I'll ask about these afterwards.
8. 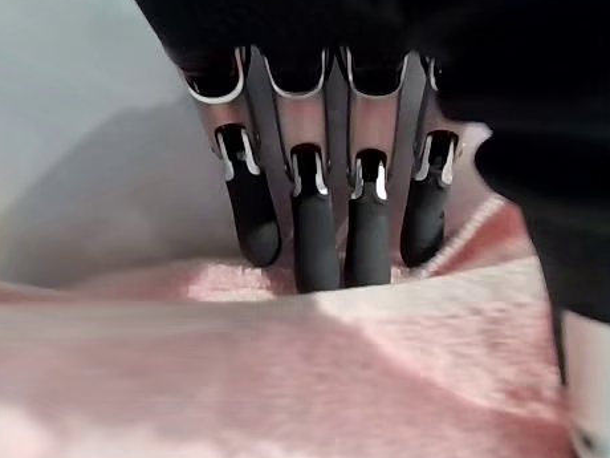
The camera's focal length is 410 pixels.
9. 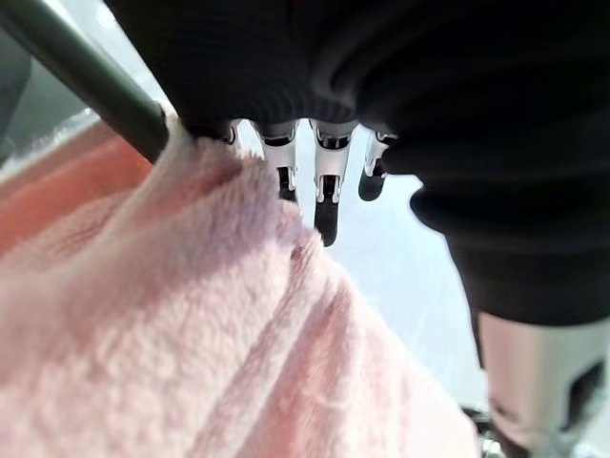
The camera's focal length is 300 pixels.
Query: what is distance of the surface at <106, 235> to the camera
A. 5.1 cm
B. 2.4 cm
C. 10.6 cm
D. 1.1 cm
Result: C. 10.6 cm
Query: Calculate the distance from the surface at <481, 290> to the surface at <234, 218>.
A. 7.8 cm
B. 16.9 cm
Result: A. 7.8 cm
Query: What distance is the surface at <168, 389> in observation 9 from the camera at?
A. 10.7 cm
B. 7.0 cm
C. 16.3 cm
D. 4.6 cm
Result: A. 10.7 cm
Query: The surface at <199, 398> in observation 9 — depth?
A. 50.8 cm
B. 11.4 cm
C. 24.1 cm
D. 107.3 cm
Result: B. 11.4 cm
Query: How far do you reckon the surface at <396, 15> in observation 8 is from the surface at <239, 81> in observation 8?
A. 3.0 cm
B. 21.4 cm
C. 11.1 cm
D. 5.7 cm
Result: D. 5.7 cm
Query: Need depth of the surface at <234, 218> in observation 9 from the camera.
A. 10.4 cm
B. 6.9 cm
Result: A. 10.4 cm
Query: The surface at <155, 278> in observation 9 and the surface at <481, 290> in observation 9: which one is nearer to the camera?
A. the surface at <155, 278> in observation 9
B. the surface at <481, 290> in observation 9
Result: B. the surface at <481, 290> in observation 9
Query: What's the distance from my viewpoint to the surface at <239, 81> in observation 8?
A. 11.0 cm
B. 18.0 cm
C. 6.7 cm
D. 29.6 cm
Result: A. 11.0 cm
